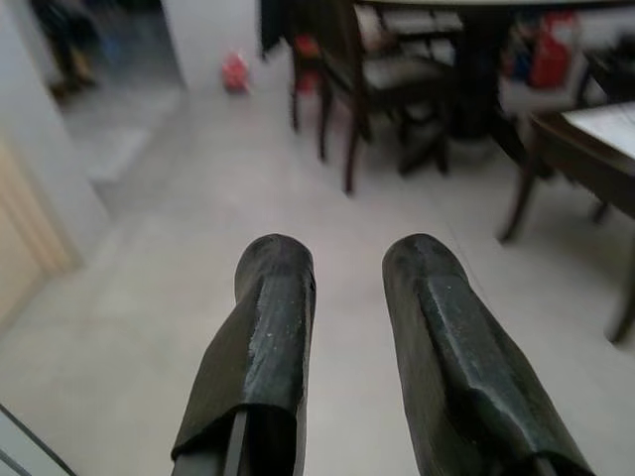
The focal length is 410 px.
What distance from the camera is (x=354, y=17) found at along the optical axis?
1.101 m

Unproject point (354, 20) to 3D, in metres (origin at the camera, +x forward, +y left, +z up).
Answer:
(1.104, -0.094, 0.598)

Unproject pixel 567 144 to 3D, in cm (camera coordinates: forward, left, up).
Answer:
(92.1, -56.6, 21.5)

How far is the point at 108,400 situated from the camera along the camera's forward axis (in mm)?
897

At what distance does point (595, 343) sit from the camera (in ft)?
3.058

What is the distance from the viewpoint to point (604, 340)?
36.91 inches

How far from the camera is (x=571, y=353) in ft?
3.010

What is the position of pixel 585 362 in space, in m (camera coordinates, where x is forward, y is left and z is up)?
(0.902, -0.596, -0.280)

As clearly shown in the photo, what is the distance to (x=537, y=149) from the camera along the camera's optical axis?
100.5 centimetres

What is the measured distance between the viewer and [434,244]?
9.8 centimetres

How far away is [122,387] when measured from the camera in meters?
0.917

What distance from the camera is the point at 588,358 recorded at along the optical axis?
0.908 meters
